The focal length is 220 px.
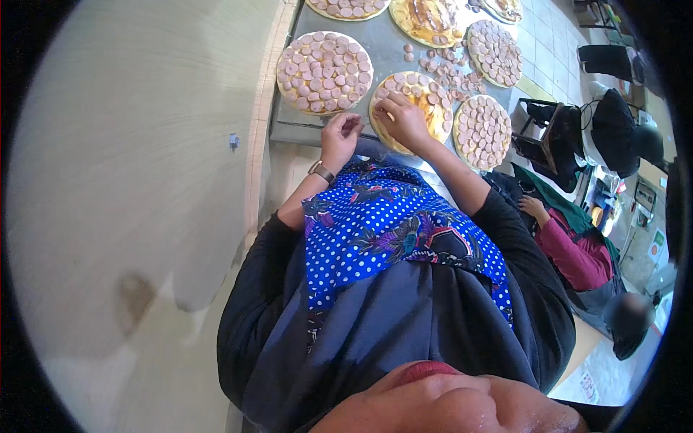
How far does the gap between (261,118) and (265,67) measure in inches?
4.80

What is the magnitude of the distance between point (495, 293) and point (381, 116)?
1.248ft

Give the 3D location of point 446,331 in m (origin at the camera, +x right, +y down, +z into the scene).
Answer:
(0.086, 0.101, 0.156)

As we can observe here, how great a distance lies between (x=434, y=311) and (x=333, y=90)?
43.5cm

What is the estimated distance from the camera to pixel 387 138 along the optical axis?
0.47 metres

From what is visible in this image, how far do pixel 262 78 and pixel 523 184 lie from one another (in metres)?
1.21

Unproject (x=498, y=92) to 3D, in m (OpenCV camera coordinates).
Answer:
(0.414, -0.329, 0.428)

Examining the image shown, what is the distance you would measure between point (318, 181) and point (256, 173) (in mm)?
187

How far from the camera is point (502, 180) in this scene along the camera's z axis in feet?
3.19

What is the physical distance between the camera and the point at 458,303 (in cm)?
17.0

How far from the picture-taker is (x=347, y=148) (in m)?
0.42

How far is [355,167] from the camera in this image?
0.52 meters

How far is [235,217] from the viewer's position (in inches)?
17.64

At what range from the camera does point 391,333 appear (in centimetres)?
16.6

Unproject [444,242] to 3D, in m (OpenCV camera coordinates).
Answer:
(0.098, 0.029, 0.205)

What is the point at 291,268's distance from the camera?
0.789ft

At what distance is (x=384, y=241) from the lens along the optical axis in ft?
0.68
